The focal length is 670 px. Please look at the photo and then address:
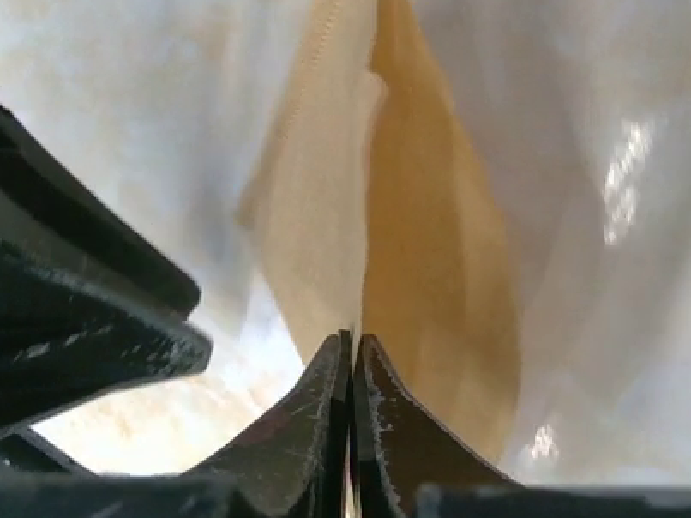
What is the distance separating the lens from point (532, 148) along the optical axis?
0.536 feet

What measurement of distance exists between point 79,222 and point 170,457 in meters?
0.109

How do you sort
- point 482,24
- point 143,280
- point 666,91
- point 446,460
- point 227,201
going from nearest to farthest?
1. point 446,460
2. point 666,91
3. point 482,24
4. point 143,280
5. point 227,201

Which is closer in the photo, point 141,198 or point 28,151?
point 28,151

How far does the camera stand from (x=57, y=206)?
17.2 cm

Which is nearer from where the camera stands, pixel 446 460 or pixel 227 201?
pixel 446 460

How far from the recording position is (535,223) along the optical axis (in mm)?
165

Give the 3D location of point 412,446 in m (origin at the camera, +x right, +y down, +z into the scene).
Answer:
(0.009, 0.024, 0.086)

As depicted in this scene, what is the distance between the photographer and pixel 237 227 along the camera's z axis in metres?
0.217

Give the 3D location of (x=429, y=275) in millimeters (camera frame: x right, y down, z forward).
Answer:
(21, 4, 171)

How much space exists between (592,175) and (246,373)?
0.415ft

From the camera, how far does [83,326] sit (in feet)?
0.540

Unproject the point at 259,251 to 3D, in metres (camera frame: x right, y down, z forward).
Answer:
(-0.027, -0.002, 0.213)

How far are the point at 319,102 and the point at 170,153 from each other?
0.064 metres

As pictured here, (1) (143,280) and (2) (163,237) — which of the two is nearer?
(1) (143,280)

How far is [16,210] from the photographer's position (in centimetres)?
14.2

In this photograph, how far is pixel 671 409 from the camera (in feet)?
0.502

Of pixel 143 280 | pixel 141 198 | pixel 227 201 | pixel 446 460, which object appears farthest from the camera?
pixel 141 198

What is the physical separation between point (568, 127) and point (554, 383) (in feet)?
0.207

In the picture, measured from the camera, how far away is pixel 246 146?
21.1cm

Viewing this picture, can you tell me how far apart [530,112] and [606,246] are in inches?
1.46

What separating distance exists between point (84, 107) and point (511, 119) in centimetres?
16.2

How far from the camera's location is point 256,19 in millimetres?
203
